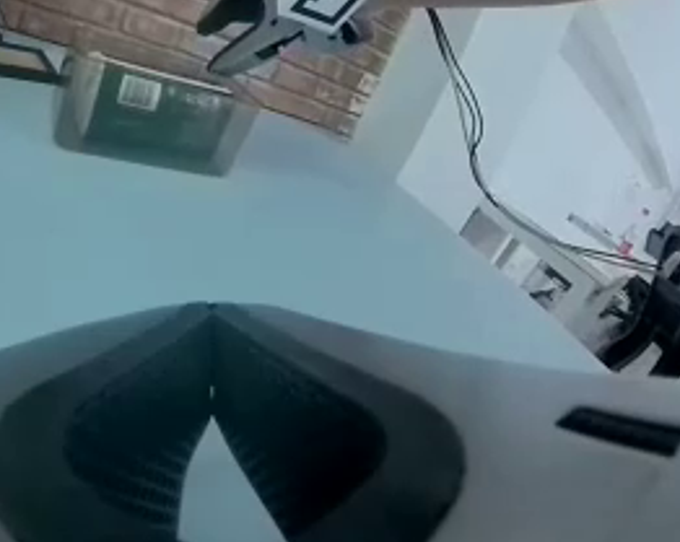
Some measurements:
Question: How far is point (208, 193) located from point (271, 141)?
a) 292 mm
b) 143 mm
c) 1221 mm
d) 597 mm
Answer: a)

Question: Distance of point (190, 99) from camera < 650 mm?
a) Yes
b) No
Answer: a)

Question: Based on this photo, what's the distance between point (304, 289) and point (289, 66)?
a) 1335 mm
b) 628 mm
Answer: b)

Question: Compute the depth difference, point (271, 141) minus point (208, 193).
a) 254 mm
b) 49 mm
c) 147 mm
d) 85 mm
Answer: a)

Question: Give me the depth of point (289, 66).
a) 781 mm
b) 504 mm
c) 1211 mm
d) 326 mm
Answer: a)

